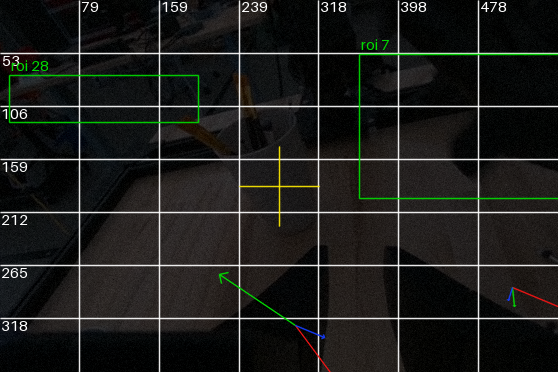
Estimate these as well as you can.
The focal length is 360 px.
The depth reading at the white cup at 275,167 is 339mm.
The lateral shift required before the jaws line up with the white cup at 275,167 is 58mm to the left.
